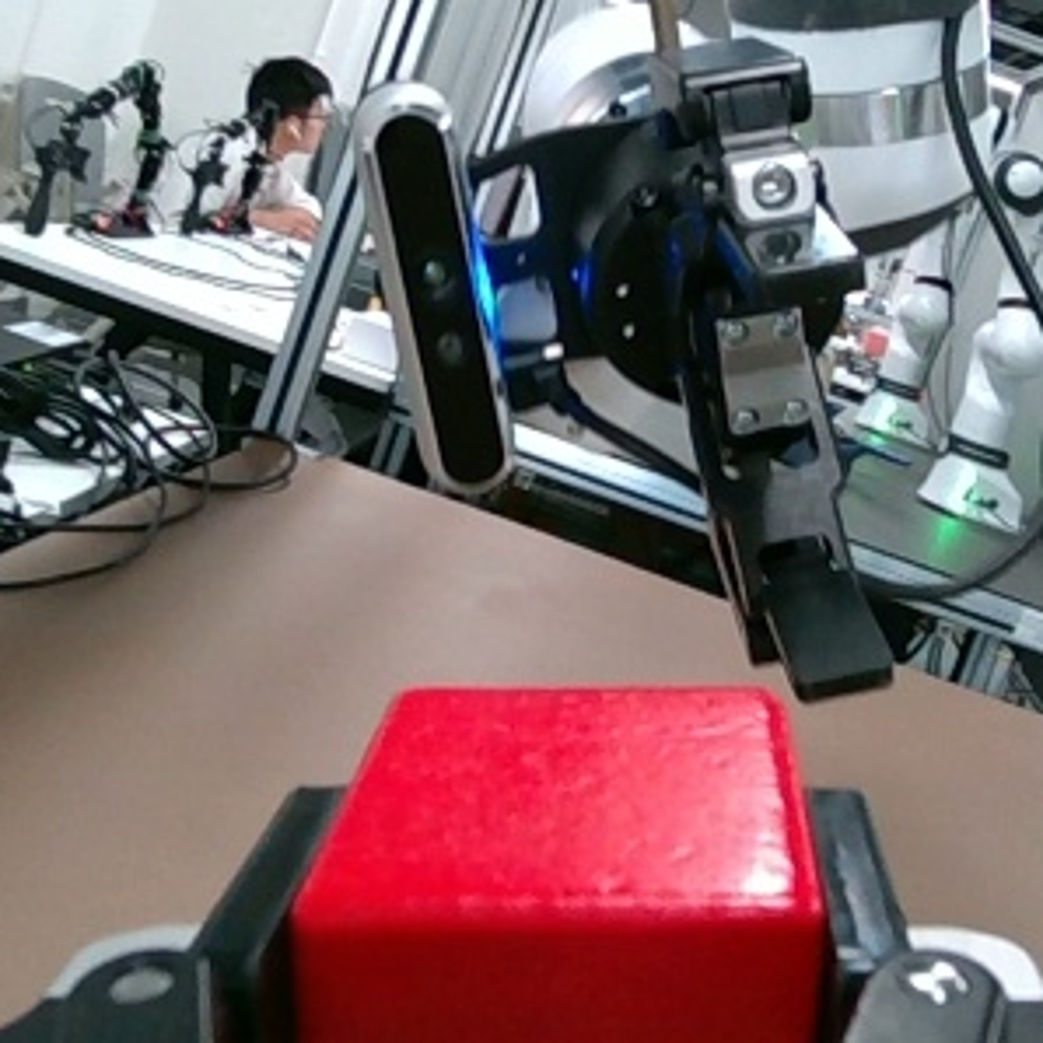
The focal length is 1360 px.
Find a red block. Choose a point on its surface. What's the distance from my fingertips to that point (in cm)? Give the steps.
Where the fingertips would meet: at (573, 860), depth ≈ 16.4 cm
Red block: at (558, 929), depth ≈ 12.7 cm
Ahead = object depth − fingertip depth = 12.7 − 16.4 = -3.7 cm
Right of the fingertips ≈ 0.1 cm
Down from the fingertips ≈ -0.8 cm
Distance = √(ahead² + right² + down²) = √((-3.7)² + 0.1² + (-0.8)²) = 3.8 cm
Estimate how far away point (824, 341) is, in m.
0.350
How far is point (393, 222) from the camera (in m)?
0.344
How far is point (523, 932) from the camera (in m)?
0.127
